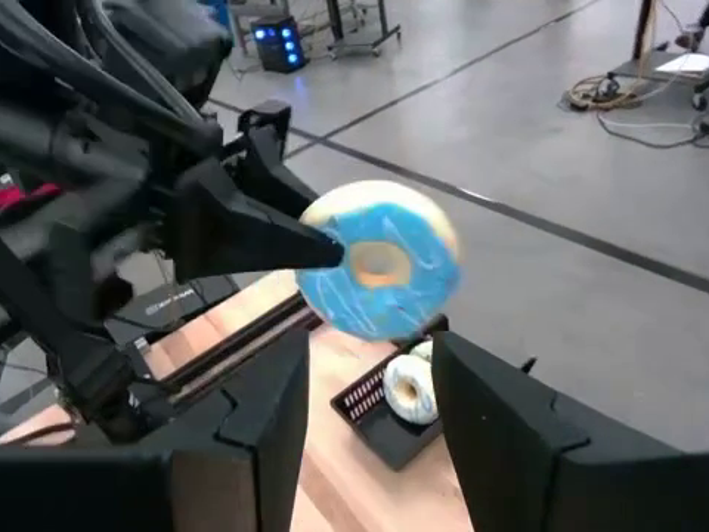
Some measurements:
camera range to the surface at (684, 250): 76 inches
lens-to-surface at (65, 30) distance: 8 inches
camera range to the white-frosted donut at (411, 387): 23 inches
